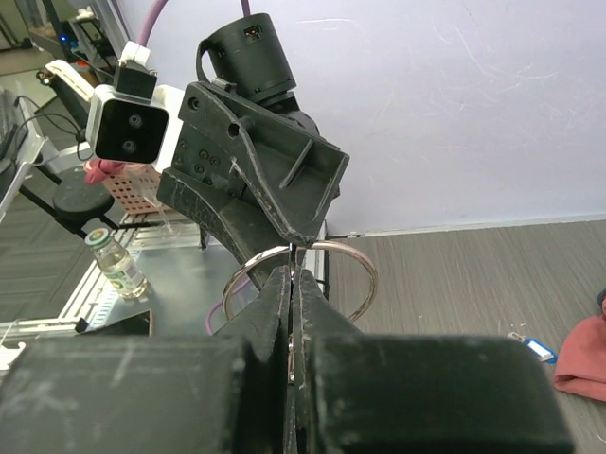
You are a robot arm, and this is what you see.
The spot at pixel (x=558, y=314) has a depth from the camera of 24.8 in.
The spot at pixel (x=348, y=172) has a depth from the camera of 32.0 in.
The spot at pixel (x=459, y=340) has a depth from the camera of 1.4 in.
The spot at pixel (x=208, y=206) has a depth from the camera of 8.6 in.
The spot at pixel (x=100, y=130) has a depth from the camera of 8.9 in.
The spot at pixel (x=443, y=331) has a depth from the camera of 25.3 in.
